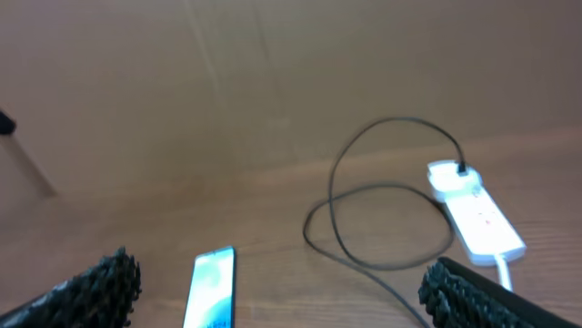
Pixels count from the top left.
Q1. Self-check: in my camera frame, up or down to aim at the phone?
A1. down

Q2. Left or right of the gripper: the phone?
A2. left

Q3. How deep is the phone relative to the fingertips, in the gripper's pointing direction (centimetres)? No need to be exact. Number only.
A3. 25

